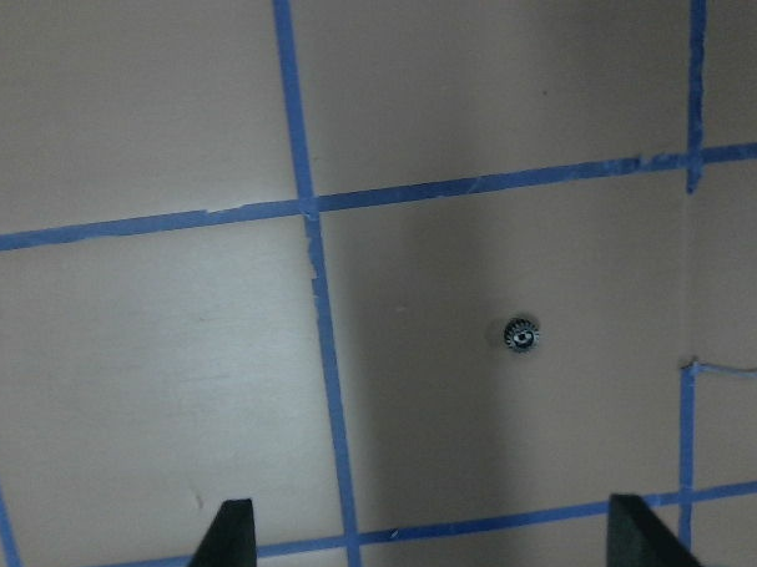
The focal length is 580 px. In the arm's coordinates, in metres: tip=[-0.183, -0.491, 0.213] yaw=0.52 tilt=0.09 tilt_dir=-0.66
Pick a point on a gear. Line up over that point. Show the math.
Gear: at (523, 335)
Where the gripper would land: (391, 322)
Gap right in the image ≈ 0.088 m
Gap up in the image ≈ -0.011 m
Image right, in the arm's axes = (cos(yaw), sin(yaw)) = (cos(0.52), sin(0.52)) = (0.868, 0.497)
Image up, in the arm's axes = (-sin(yaw), cos(yaw)) = (-0.497, 0.868)
Move = gap right × image right + gap up × image up = 0.088 × (0.868, 0.497) + (-0.011) × (-0.497, 0.868) = (0.082, 0.034) m
New position = tip + move = (-0.183, -0.491) + (0.082, 0.034) = (-0.101, -0.457) m
Distance to move = √(0.082² + 0.034²) = 0.089 m
Lined up before the move (within 0.02 m)? 0.089 ≥ 0.02, so no
